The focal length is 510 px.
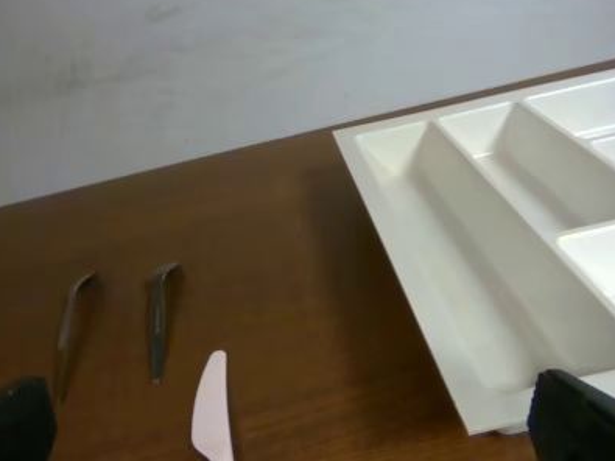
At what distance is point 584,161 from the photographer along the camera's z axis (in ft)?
1.243

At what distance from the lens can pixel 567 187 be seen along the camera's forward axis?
396mm

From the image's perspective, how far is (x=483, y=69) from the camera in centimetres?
61.7

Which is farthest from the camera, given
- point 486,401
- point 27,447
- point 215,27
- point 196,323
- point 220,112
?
point 220,112

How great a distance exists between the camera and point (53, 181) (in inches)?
23.15

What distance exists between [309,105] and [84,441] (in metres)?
0.429

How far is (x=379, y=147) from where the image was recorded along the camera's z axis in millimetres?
474

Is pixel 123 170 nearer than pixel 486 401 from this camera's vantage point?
No

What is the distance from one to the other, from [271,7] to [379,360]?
0.398 m

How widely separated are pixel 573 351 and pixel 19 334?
1.280 feet

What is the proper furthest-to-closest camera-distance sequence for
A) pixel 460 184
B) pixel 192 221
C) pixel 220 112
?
pixel 220 112, pixel 192 221, pixel 460 184

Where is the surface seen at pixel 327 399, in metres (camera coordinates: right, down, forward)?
(0.012, 0.098, 0.297)

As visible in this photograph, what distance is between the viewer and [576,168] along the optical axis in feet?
1.268

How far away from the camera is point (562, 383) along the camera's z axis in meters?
0.087

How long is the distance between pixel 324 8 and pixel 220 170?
21.1 centimetres

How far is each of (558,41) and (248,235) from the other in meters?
0.460

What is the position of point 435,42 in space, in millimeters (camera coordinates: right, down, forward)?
(149, -219, 588)

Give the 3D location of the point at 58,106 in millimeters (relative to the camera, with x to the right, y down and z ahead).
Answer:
(-275, -136, 546)

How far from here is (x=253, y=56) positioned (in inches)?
21.96

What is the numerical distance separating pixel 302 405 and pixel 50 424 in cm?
21.6

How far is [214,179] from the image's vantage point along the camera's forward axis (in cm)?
55.4

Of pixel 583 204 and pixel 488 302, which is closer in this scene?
pixel 488 302

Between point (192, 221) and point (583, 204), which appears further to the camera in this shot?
point (192, 221)
